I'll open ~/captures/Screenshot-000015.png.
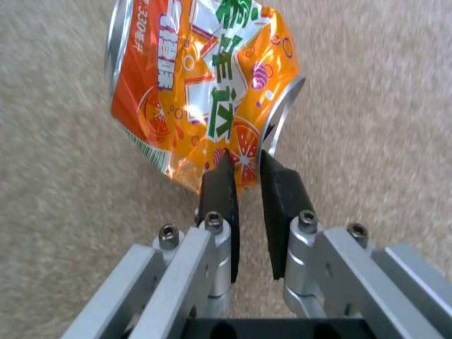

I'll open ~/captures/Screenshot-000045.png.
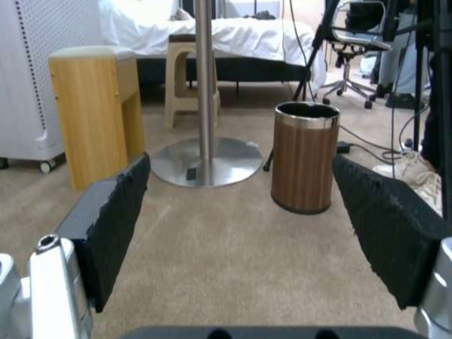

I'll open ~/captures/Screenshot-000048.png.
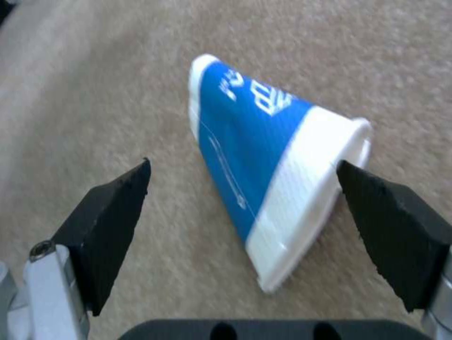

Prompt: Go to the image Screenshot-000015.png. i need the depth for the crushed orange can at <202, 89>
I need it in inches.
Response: About 4.8 in.

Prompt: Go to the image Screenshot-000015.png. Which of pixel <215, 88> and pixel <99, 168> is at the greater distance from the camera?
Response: My answer is pixel <99, 168>.

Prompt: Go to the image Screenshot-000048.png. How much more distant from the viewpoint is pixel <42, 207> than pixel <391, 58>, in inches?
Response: About 6.0 in.

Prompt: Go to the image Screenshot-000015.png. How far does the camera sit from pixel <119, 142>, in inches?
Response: It's about 7.1 in away.

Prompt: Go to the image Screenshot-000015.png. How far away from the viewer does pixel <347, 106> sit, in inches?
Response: The depth is 8.0 in.

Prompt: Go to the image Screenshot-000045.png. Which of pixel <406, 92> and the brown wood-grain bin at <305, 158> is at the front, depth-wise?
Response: The brown wood-grain bin at <305, 158> is closest.

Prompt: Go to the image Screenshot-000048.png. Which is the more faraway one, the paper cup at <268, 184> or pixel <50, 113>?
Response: Pixel <50, 113> is further away.

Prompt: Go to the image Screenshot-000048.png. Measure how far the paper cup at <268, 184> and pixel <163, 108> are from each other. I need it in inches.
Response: 7.7 in

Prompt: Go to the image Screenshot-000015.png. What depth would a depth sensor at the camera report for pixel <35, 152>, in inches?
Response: About 6.9 in.

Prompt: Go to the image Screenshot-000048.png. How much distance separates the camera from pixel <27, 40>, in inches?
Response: It's about 25.9 in away.

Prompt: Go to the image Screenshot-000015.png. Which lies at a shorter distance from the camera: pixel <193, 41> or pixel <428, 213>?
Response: Pixel <193, 41>, by the look of it.

